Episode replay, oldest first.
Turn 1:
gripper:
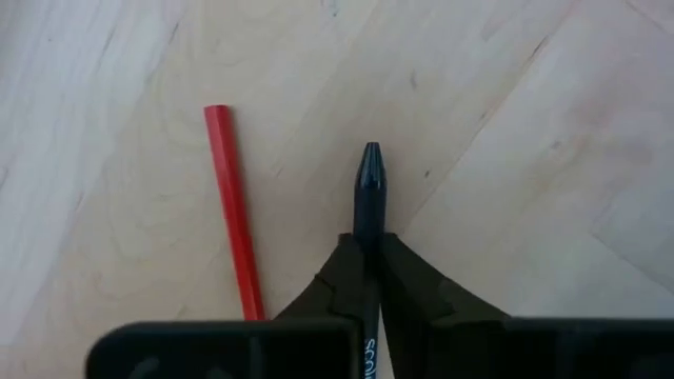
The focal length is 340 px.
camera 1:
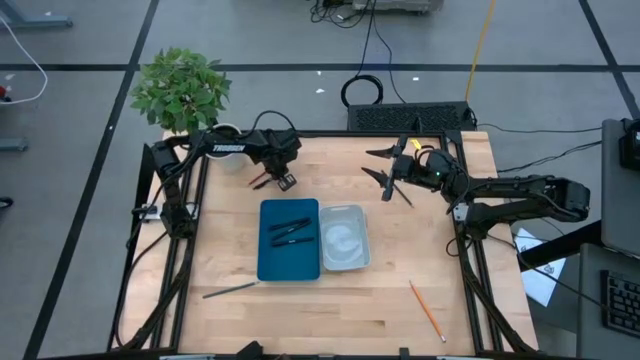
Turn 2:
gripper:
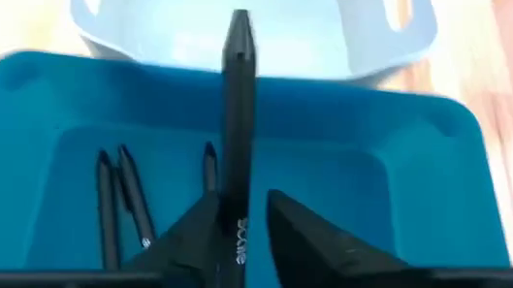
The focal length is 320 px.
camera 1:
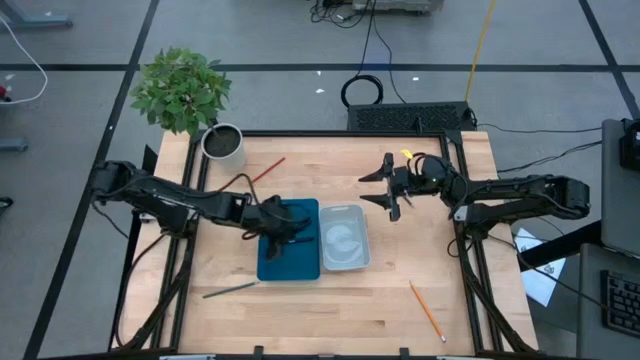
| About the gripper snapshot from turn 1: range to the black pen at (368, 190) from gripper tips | 22 mm |
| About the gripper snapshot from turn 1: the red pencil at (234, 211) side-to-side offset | left: 43 mm |
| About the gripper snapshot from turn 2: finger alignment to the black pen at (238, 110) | left: 4 mm and up: 37 mm |
